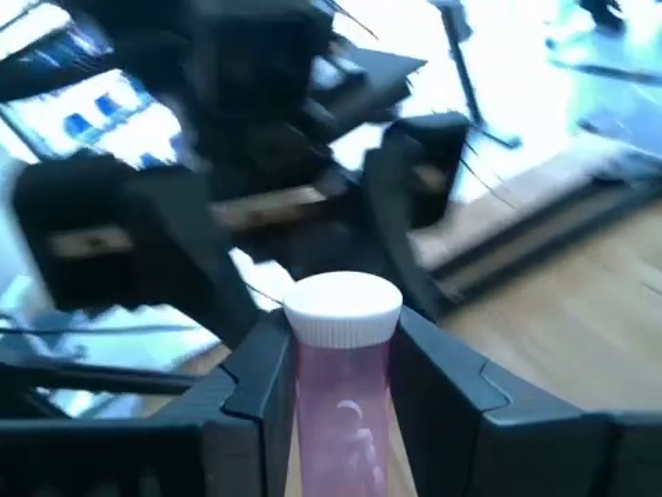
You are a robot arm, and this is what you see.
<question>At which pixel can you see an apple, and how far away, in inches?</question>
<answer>Apple not visible.</answer>
